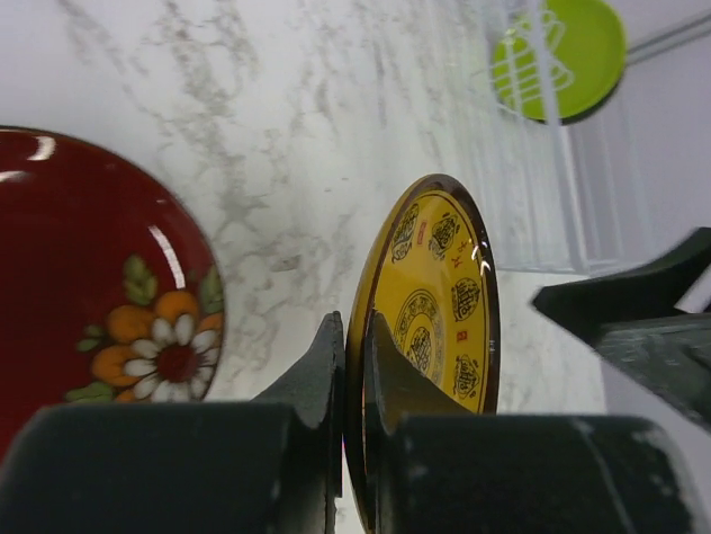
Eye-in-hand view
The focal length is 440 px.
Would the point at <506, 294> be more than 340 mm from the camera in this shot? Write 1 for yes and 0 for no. 1
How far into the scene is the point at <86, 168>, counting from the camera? Roughly 20.2 cm.
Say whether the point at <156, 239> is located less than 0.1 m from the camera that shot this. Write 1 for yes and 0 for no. 0
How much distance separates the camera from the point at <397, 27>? Maybe 43.5 cm.
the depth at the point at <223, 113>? 27.9 cm.
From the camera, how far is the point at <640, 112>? It's 75.6 cm away.
